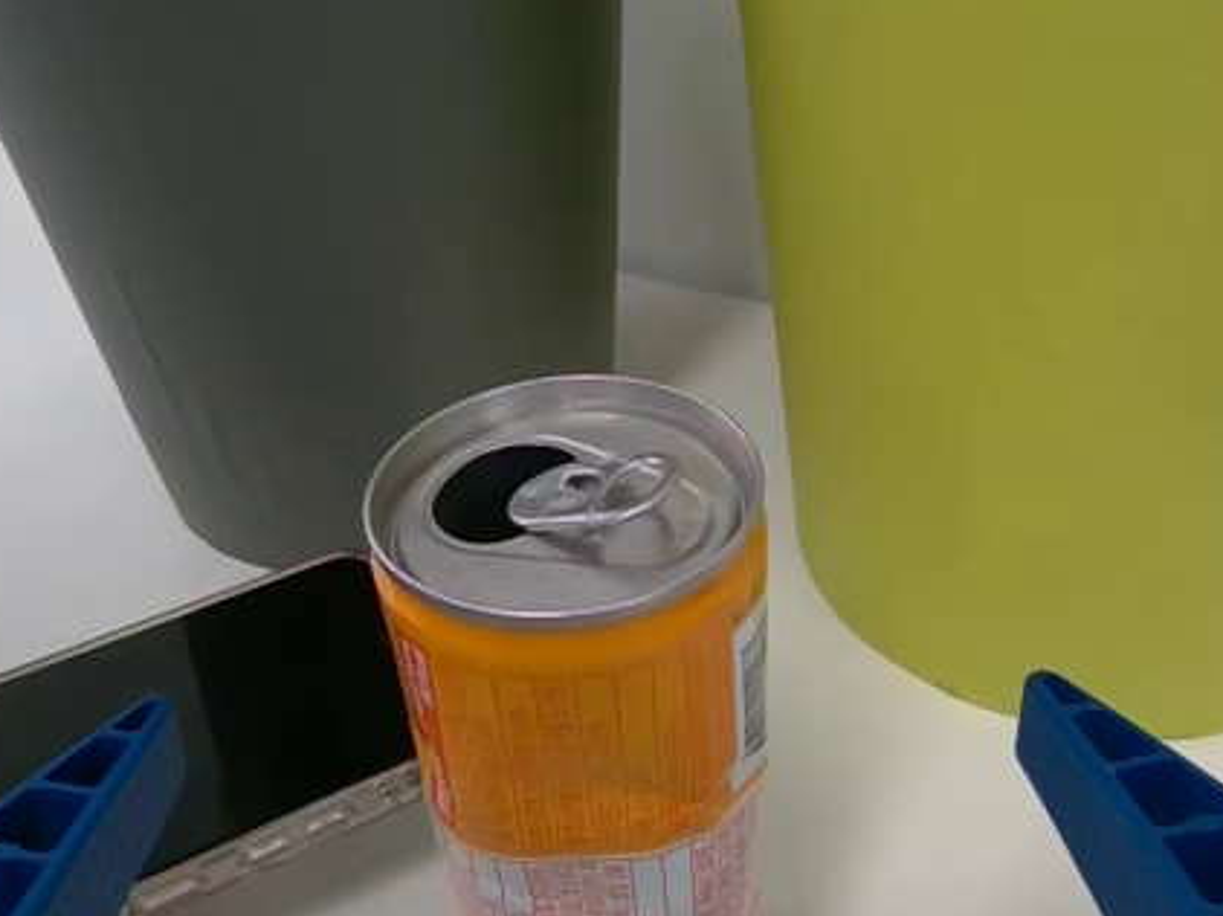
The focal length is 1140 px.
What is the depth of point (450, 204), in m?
0.283
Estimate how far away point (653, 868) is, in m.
0.154
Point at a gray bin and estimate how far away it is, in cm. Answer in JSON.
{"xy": [314, 79], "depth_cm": 25.1}
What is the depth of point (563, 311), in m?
0.329
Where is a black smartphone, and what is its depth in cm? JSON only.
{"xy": [285, 717], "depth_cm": 24.2}
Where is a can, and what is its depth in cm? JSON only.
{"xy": [578, 627], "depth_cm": 13.0}
